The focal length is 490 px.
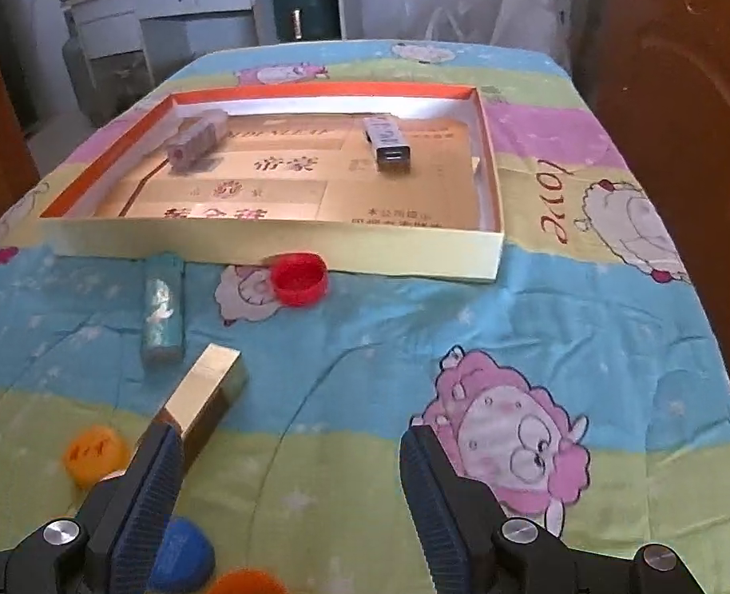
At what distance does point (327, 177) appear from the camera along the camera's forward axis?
0.341 m

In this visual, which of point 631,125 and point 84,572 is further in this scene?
point 631,125

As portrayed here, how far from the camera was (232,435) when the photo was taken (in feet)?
0.654

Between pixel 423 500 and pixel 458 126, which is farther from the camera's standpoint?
pixel 458 126

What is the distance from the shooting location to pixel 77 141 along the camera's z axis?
6.870 feet

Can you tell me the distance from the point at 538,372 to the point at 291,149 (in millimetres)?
262

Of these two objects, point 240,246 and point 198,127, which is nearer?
point 240,246

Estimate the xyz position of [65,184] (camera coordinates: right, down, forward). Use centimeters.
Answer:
(-26.3, -10.3, 37.2)

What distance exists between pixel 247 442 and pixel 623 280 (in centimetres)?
22.8

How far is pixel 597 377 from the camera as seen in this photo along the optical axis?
0.216m

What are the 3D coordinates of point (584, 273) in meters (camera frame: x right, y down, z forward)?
(0.130, -0.014, 0.271)

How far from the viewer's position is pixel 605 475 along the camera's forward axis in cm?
18.0

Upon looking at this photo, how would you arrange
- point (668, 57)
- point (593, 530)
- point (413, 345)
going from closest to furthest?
point (593, 530) → point (413, 345) → point (668, 57)

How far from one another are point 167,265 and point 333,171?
141 mm

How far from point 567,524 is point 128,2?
2.104 meters

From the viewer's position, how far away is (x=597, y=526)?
0.163 m

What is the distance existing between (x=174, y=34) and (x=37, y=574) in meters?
2.253

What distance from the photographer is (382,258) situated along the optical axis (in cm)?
26.3

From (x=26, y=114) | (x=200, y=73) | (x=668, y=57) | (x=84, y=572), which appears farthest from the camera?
(x=26, y=114)

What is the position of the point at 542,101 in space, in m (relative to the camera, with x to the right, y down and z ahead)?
(0.195, -0.205, 0.474)

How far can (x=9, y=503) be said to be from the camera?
167 millimetres

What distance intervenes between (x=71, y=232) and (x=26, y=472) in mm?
167

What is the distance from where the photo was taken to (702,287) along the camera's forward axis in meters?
0.606
